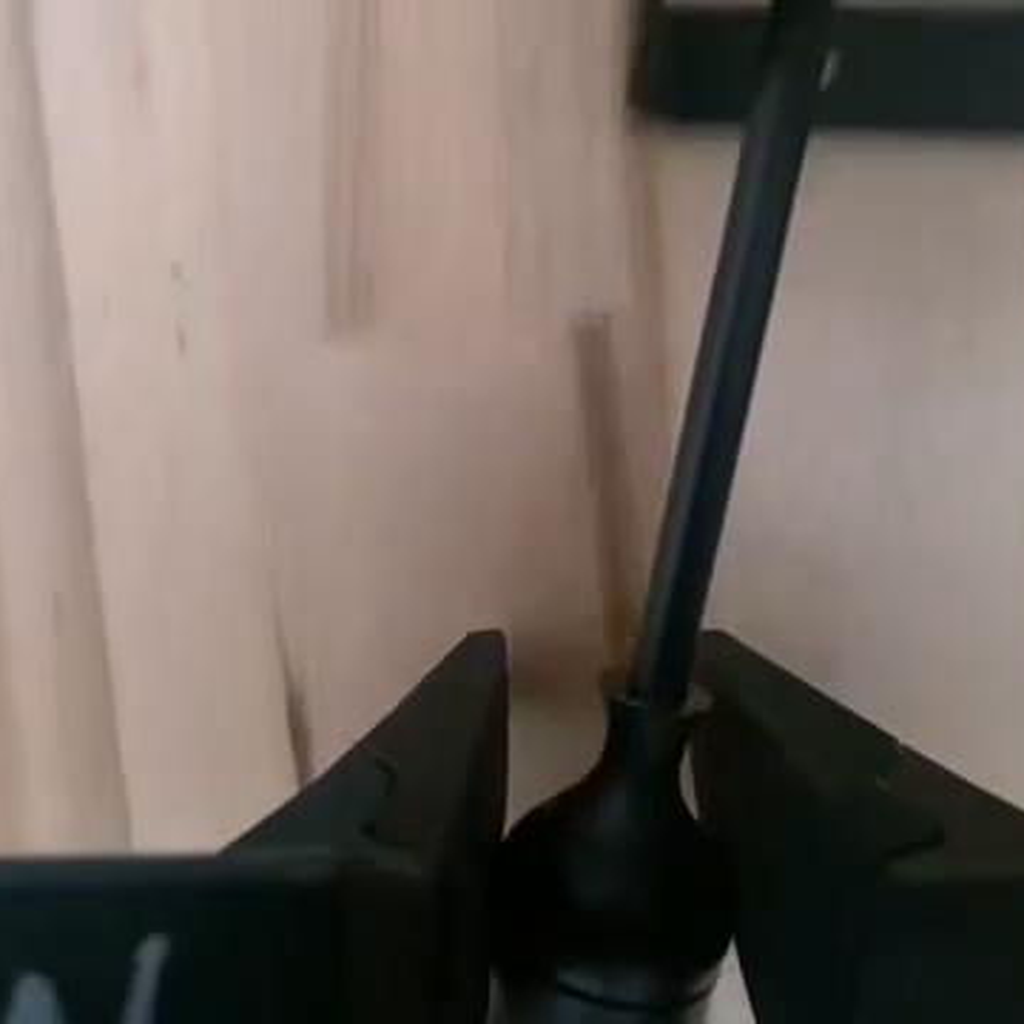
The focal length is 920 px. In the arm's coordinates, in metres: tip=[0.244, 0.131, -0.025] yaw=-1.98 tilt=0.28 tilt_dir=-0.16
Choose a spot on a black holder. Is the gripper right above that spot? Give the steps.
Black holder: pixel (698, 484)
Where the gripper would land: (604, 681)
Error right in the picture ≈ 0.008 m
Error up in the picture ≈ 0.024 m
Picture right, in the arm's axes = (cos(yaw), sin(yaw)) = (cos(-1.98), sin(-1.98)) = (-0.398, -0.917)
Picture up, in the arm's axes = (-sin(yaw), cos(yaw)) = (0.917, -0.398)
Move = error right × picture right + error up × picture up = 0.008 × (-0.398, -0.917) + 0.024 × (0.917, -0.398) = (0.019, -0.017) m
Target = tip + move = (0.244, 0.131) + (0.019, -0.017) = (0.263, 0.114) m
Distance to move = √(0.019² + (-0.017)²) = 0.025 m
Lined up (within 0.02 m)? 0.025 ≥ 0.02, so no
